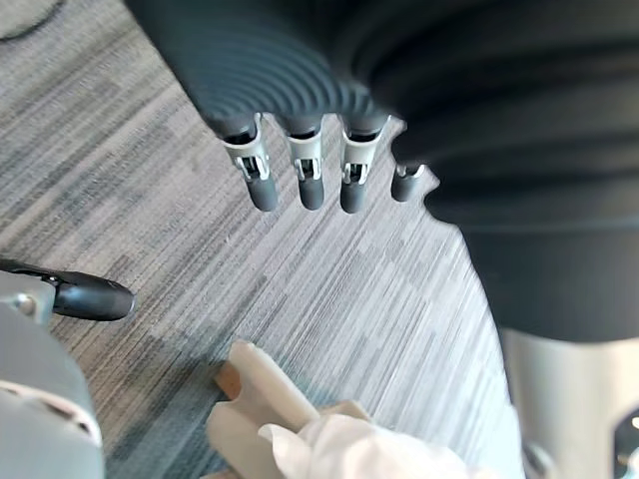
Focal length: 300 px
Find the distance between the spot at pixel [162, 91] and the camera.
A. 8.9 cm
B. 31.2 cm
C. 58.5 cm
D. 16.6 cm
C
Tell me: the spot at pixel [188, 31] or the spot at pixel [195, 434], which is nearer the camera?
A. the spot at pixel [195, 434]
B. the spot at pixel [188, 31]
B
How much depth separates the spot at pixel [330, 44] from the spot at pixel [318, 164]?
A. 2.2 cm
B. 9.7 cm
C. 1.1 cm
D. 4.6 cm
B
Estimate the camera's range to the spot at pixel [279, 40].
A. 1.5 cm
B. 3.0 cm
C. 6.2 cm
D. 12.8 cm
C
